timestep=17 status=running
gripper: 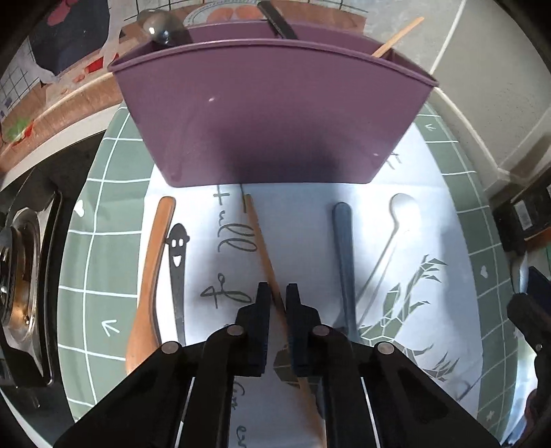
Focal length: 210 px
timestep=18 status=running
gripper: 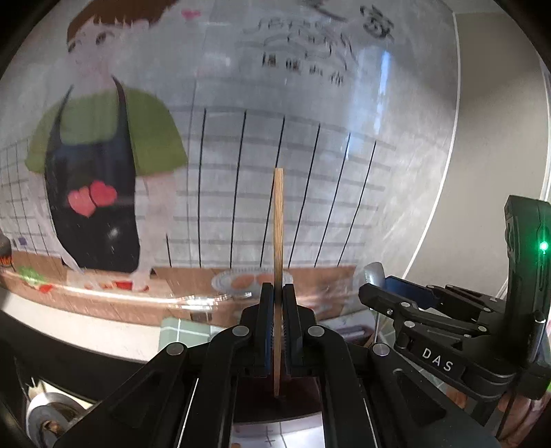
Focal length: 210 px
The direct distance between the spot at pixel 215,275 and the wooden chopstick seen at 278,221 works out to 19.4cm.
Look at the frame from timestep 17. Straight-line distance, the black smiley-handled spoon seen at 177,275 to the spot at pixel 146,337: 4.8cm.
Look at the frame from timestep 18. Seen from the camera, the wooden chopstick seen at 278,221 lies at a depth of 11.6cm.
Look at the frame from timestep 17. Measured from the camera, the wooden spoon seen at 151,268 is 12.6cm away.
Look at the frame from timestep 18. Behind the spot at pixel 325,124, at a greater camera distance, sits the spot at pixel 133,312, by 5.3cm.
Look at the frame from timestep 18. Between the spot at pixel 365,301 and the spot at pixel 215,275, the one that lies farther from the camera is the spot at pixel 215,275.
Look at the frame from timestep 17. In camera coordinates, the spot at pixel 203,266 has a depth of 13.3cm.
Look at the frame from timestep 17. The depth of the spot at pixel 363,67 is 7.2cm.
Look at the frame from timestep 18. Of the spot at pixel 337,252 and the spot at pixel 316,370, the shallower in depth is the spot at pixel 316,370.
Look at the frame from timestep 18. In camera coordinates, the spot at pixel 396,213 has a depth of 29.8cm.
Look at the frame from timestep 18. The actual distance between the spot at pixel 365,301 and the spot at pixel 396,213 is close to 20.0cm.
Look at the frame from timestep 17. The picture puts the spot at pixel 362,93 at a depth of 8.7cm.
